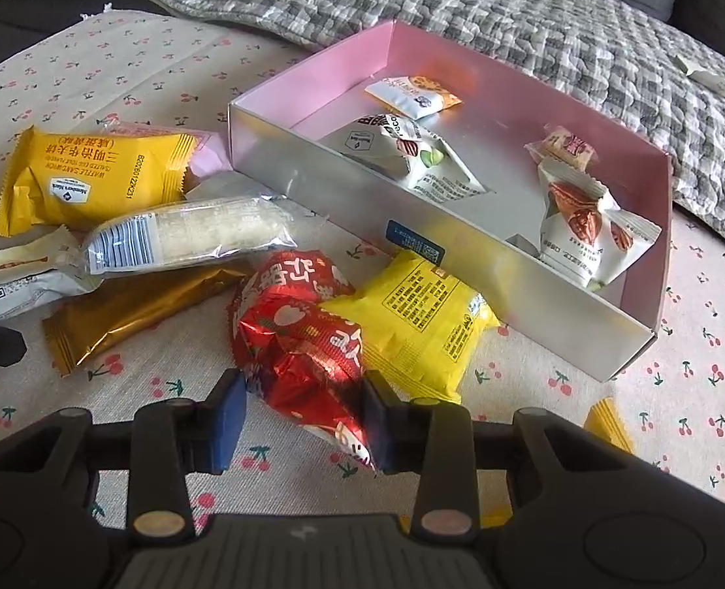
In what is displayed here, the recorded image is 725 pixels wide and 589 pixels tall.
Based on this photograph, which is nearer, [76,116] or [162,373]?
[162,373]

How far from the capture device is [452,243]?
228 millimetres

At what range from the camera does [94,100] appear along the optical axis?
1.071 ft

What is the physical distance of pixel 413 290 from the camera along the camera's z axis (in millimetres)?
204

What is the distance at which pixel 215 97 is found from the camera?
349mm

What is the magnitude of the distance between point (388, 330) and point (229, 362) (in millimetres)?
70

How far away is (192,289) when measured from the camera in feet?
0.686

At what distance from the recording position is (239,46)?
411 millimetres

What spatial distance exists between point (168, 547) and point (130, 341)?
16.7cm

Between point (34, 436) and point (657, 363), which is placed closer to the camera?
point (34, 436)

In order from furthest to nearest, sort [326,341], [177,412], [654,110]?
1. [654,110]
2. [326,341]
3. [177,412]

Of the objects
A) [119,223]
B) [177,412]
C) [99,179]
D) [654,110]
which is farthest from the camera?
[654,110]

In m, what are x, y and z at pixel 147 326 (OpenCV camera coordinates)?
(-0.096, 0.015, 0.203)

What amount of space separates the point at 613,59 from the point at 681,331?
25.7 centimetres

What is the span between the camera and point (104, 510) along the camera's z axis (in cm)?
14.9

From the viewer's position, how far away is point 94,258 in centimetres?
17.9

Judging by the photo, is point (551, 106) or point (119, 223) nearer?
point (119, 223)

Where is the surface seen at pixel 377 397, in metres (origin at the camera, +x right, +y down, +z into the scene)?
(0.004, 0.025, 0.115)

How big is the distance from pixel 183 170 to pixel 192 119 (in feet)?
0.327

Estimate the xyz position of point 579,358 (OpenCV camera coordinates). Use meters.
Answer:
(0.110, 0.033, 0.228)

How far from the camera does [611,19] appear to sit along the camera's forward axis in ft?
1.635

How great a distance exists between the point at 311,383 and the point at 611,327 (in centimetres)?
15.0

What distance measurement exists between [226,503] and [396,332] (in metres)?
0.091
